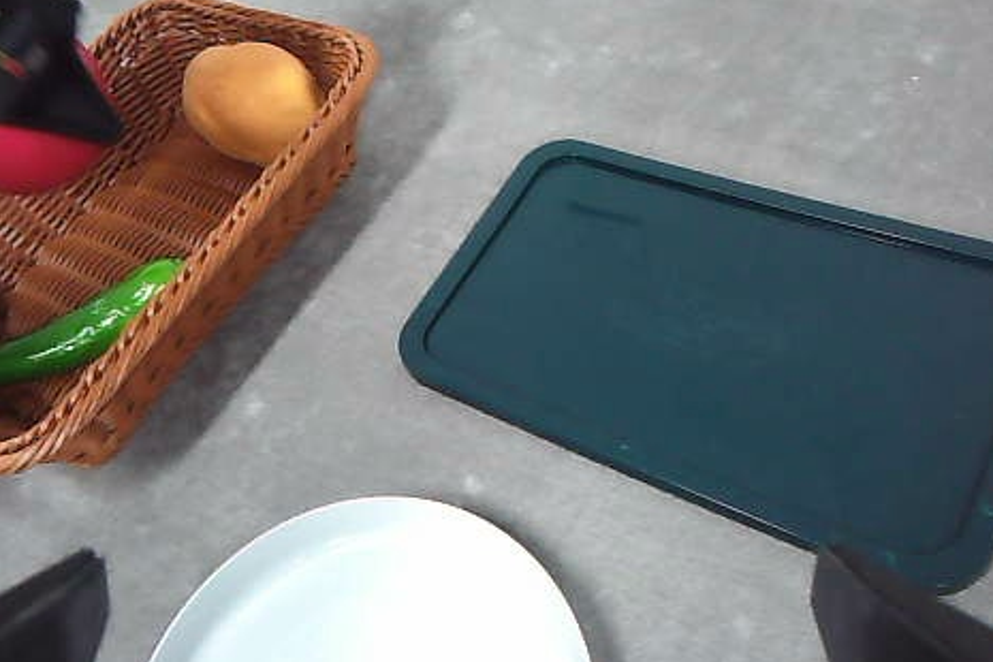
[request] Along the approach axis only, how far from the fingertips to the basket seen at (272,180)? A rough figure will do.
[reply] Approx. 36 centimeters.
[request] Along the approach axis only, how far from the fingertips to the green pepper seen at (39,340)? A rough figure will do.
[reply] Approx. 35 centimeters.
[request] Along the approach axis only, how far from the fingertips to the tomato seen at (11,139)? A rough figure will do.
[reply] Approx. 32 centimeters.
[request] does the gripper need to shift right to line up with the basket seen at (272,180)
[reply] No.
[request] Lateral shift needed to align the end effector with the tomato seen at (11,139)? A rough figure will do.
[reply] Best guess: 19 centimeters left.
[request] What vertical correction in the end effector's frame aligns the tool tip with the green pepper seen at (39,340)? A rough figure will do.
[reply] Move the gripper 10 centimeters down.
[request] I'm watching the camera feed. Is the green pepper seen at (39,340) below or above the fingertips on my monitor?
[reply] The green pepper seen at (39,340) appears above the fingertips in the photo.
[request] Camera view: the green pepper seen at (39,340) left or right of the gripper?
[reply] Should be left.
